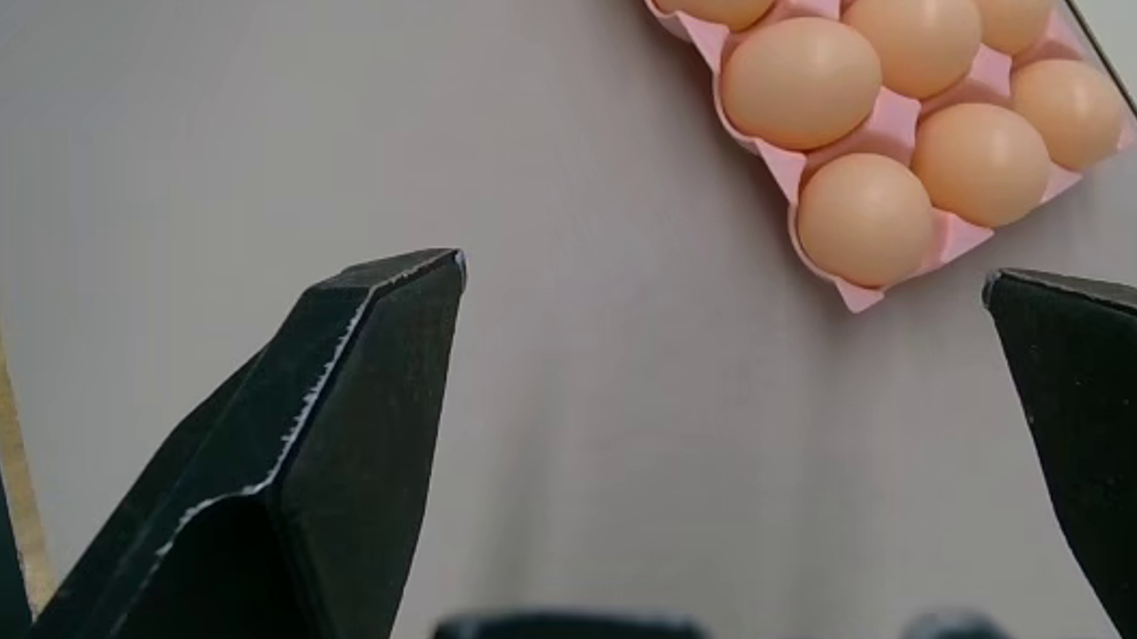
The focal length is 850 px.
The breadth of the egg at (x=978, y=162) is about 0.040 meters.
The range from the camera to the egg at (x=978, y=162) is 0.255 meters.
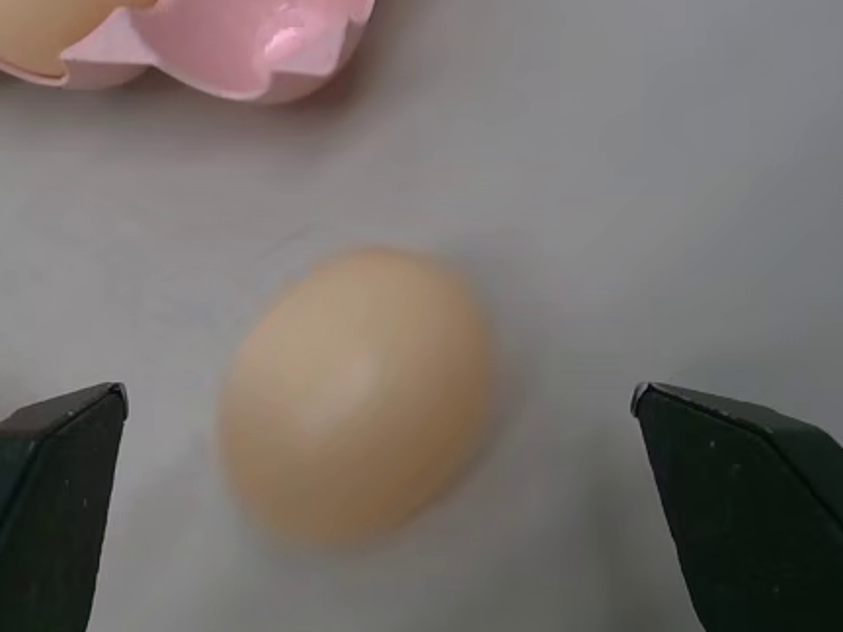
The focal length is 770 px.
The range from the camera to the pink carton at (x=260, y=14) is 0.161 meters.
